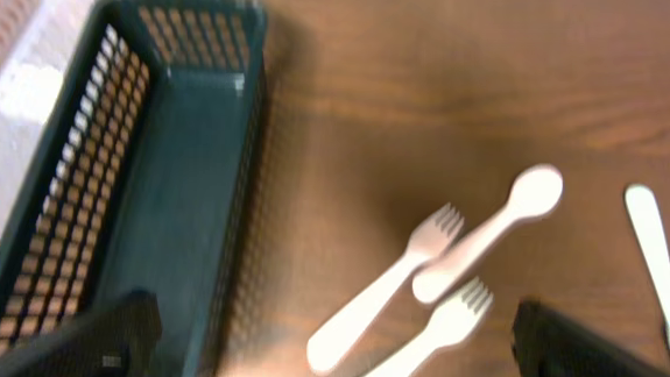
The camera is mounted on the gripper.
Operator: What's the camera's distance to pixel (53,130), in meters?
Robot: Close to 0.250 meters.
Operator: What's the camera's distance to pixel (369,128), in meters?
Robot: Close to 0.339 meters.
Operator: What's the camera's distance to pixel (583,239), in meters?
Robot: Close to 0.303 meters.
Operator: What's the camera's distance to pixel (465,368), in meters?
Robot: Close to 0.271 meters.
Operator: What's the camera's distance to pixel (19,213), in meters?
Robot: Close to 0.232 meters.
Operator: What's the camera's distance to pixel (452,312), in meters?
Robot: Close to 0.284 meters.
